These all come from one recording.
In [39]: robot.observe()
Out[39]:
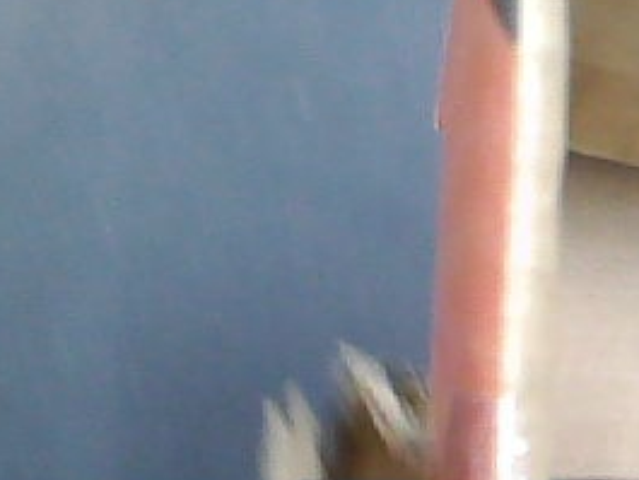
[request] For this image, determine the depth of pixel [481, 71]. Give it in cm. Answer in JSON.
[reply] {"result_cm": 10.4}
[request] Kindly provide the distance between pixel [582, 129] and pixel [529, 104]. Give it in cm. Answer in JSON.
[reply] {"result_cm": 9.6}
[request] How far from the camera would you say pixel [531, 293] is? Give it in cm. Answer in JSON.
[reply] {"result_cm": 9.1}
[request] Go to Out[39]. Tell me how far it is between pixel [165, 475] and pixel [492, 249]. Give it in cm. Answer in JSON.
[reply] {"result_cm": 43.9}
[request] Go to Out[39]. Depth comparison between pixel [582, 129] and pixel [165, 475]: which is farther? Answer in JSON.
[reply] {"result": "pixel [165, 475]"}
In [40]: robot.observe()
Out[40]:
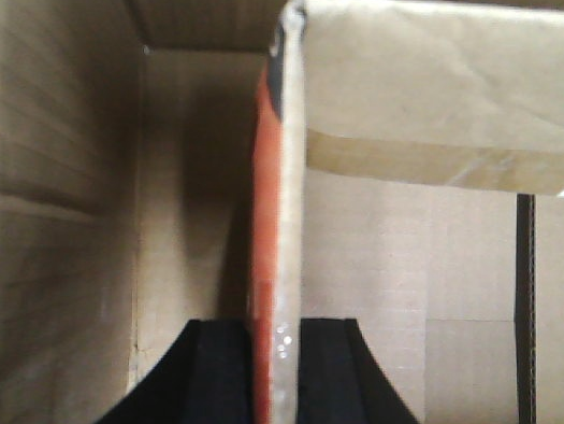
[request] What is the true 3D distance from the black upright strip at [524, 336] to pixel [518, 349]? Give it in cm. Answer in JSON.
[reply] {"result_cm": 0.8}
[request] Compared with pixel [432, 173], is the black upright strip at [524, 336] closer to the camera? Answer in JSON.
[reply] {"result": false}
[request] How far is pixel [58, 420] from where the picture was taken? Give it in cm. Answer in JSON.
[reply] {"result_cm": 16.1}
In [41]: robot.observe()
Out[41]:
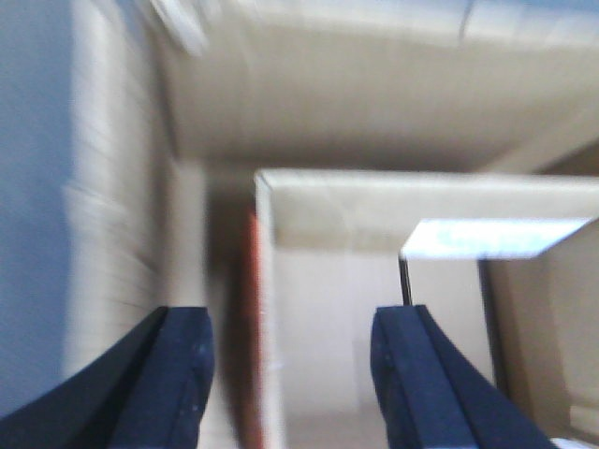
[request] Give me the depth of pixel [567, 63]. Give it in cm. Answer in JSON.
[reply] {"result_cm": 22.8}
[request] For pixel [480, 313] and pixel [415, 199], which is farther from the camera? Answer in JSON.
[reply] {"result": "pixel [480, 313]"}
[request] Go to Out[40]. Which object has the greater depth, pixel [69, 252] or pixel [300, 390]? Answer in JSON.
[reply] {"result": "pixel [69, 252]"}
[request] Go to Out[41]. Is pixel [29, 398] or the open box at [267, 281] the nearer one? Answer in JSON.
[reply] {"result": "open box at [267, 281]"}
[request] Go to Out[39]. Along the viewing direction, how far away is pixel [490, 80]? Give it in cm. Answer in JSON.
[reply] {"result_cm": 10.0}
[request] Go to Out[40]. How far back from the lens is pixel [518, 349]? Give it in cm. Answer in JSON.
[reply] {"result_cm": 28.3}
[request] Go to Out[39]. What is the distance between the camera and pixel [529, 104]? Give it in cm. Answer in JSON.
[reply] {"result_cm": 9.4}
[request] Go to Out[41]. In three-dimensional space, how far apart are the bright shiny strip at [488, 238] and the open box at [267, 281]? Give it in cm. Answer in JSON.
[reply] {"result_cm": 17.1}
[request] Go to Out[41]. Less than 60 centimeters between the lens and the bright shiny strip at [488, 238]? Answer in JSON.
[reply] {"result": true}
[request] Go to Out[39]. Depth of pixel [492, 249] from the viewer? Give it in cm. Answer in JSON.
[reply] {"result_cm": 9.4}
